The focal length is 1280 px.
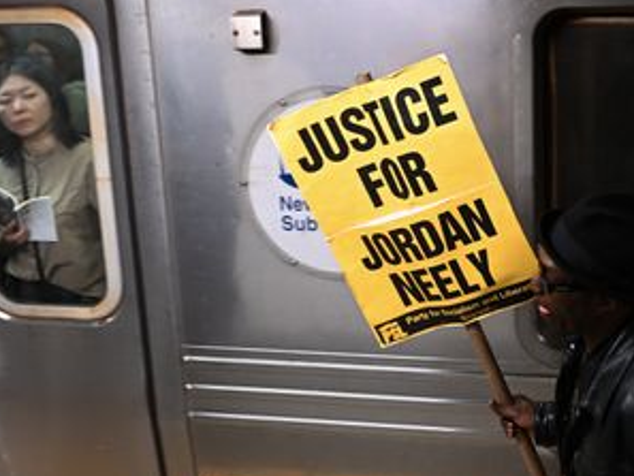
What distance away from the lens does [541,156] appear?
142 inches

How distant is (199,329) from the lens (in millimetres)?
4019

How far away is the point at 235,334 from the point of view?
13.1ft

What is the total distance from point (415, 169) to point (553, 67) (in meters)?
0.73

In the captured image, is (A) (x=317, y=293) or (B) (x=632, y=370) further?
(A) (x=317, y=293)

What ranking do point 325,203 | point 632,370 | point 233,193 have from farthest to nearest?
1. point 233,193
2. point 325,203
3. point 632,370

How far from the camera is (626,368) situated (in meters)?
2.67

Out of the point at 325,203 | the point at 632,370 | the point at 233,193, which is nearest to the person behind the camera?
the point at 632,370

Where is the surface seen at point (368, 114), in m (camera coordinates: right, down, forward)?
(0.12, -0.29, 3.08)

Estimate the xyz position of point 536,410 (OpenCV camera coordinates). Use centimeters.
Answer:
(58, 46, 341)

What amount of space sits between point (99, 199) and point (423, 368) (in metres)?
1.16

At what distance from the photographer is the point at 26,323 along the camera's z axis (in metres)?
4.27

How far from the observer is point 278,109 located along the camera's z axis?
3.76 meters

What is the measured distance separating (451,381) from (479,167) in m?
0.95

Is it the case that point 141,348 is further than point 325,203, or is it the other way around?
point 141,348

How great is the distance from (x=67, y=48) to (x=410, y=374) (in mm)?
1459

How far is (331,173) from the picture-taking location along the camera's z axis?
314 centimetres

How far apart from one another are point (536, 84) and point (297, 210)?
0.78 metres

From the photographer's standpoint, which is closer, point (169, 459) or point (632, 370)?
point (632, 370)

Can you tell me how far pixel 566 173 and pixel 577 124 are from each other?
0.47ft

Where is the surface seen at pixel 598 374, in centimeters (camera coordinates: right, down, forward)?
(60, 29, 273)

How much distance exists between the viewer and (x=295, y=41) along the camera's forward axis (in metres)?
3.69

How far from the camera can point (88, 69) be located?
3972 millimetres
